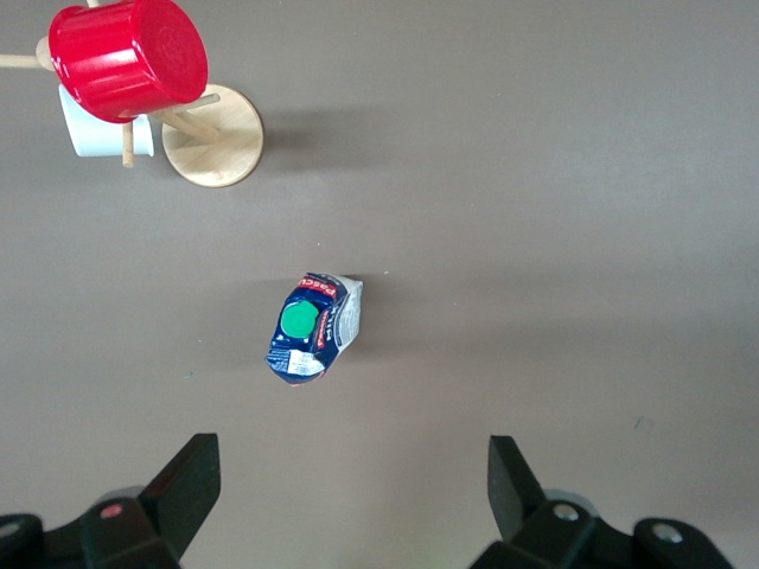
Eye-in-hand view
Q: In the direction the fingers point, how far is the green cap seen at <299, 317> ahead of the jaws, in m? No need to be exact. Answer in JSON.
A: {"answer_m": 0.26}
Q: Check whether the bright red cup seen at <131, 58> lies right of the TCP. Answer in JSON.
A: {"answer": false}
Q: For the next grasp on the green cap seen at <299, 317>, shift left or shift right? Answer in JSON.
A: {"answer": "left"}
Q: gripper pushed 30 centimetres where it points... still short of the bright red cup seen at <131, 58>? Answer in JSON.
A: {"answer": false}
